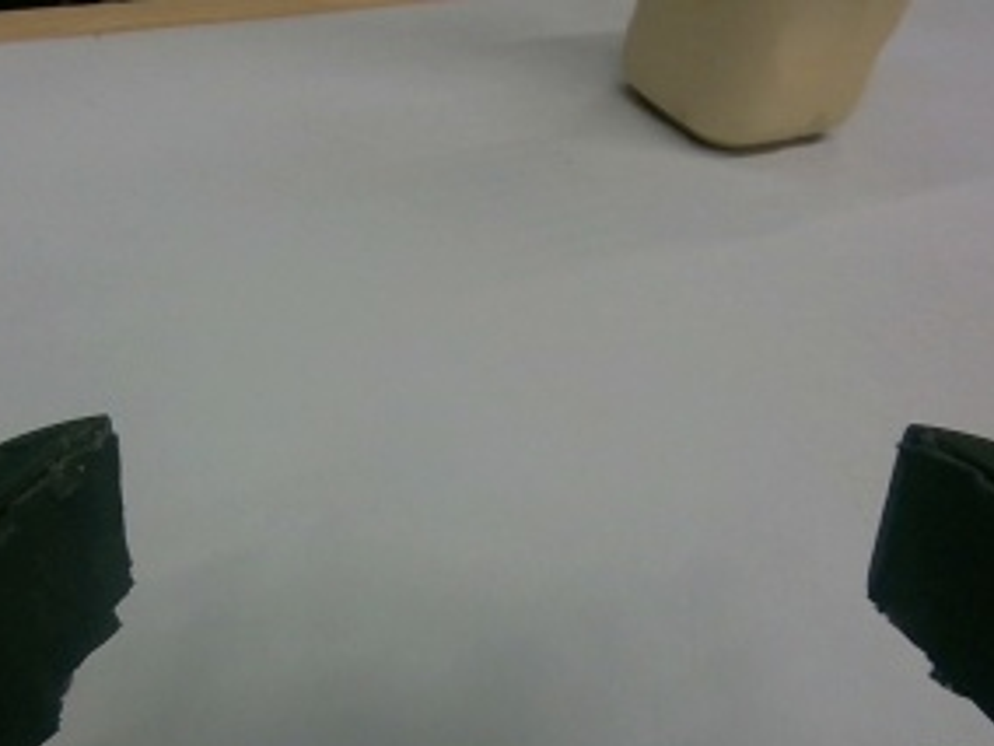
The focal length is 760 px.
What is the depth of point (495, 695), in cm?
14.6
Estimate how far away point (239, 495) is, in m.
0.17
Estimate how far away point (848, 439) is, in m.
0.20
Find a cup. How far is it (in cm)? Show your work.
Position in the image: (754, 68)
Edges: (624, 75), (869, 75)
Apparent span = 869 − 624 = 245 px
Real span ≈ 9.6 cm
Distance = focal length × real span ÷ apparent span = 760 × 9.6 ÷ 245 = 29.8 cm
